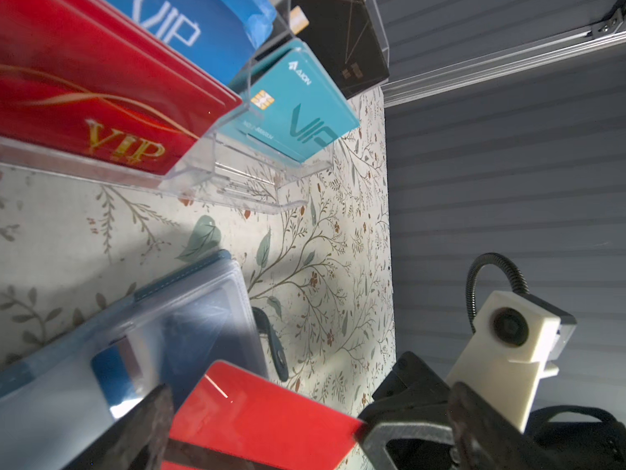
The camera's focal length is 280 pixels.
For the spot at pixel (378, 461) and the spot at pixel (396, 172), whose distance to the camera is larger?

The spot at pixel (396, 172) is further.

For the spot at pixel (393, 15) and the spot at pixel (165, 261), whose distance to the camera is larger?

The spot at pixel (393, 15) is further.

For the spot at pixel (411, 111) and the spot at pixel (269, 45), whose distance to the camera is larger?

The spot at pixel (411, 111) is further.

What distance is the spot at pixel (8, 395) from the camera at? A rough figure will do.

Depth: 77 millimeters.

